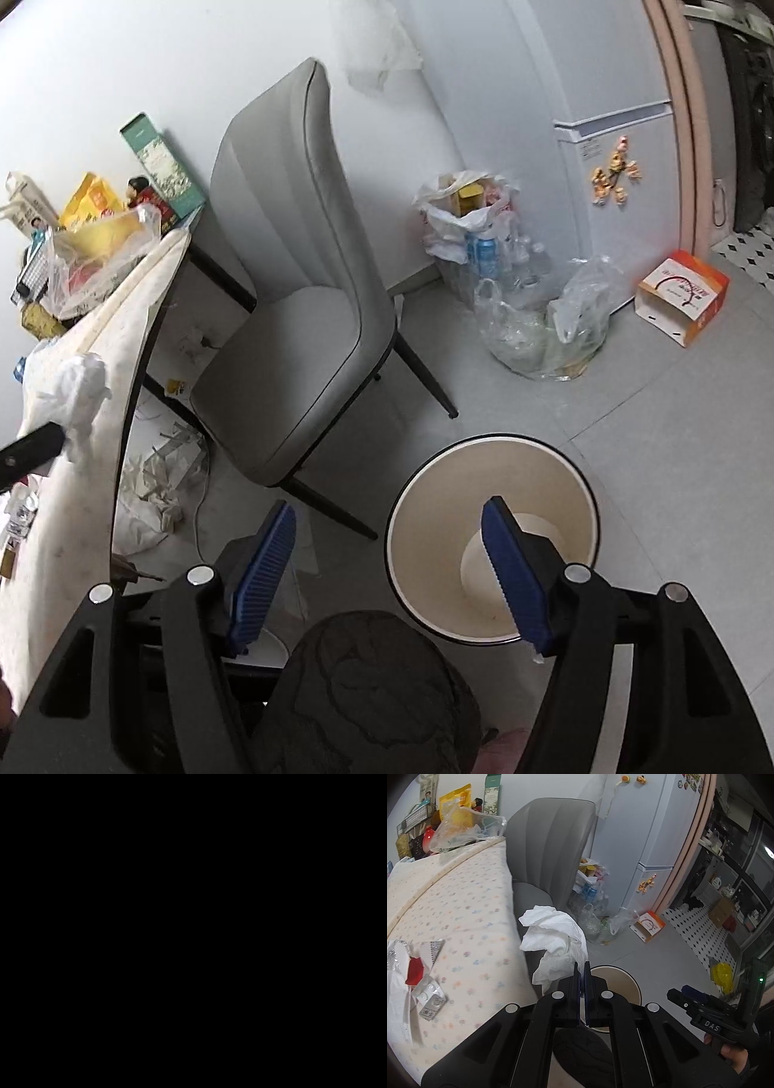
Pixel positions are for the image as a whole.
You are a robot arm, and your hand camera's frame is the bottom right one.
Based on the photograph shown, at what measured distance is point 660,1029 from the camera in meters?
0.05

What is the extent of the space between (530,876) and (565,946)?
2.233 ft

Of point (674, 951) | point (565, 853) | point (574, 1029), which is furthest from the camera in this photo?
point (674, 951)

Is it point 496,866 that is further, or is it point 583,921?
point 583,921

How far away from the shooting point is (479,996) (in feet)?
0.37

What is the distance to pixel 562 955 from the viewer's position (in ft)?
0.44

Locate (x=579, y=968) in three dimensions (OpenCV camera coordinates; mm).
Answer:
(0, 33, 121)

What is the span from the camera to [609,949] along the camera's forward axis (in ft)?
3.50

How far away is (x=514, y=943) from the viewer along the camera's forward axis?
171 millimetres

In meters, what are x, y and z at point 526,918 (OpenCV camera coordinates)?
(-0.053, -0.010, 0.141)

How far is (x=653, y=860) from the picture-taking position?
0.76 metres

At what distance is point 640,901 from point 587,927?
454mm

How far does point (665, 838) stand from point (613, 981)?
83.5cm

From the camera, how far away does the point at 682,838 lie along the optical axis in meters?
0.73

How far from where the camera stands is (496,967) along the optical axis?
0.455 ft

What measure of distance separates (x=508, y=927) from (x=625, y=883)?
920 mm

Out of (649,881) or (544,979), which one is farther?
(649,881)
